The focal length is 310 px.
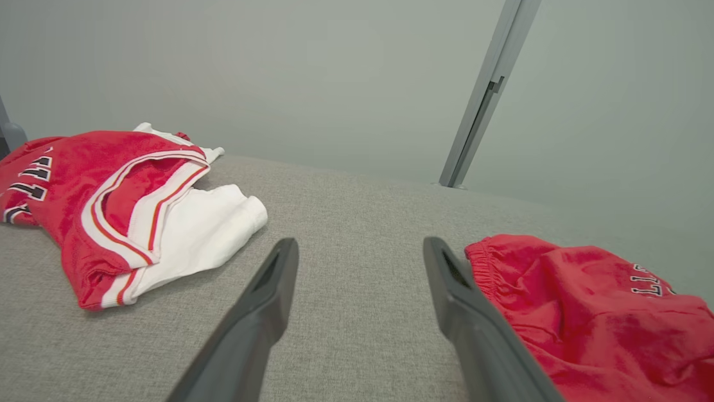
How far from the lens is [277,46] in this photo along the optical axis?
60.3 cm

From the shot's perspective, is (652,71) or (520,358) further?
(652,71)

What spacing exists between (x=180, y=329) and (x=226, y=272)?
0.053m

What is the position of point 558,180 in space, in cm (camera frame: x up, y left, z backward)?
(5.2, -51.3, -78.4)

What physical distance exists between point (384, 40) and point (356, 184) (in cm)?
33.8

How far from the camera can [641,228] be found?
1.620ft

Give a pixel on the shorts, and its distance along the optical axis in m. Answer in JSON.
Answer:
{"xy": [600, 312], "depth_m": 0.199}

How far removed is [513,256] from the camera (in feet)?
0.897

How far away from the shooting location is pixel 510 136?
28.60 inches

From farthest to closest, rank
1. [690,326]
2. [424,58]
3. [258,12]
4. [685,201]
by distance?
[685,201], [424,58], [258,12], [690,326]

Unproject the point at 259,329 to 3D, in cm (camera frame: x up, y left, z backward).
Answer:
(-2.9, 2.2, -7.0)

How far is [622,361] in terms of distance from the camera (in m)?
0.175

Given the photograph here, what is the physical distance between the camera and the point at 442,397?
0.188 meters

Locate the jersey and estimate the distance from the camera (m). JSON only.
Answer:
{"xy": [124, 197], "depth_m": 0.271}

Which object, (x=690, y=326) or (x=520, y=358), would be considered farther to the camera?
(x=690, y=326)

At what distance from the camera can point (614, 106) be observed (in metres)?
0.687

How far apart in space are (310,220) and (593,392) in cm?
25.5

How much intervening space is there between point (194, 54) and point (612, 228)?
77.2 cm

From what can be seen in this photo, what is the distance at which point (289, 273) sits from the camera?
0.090 metres
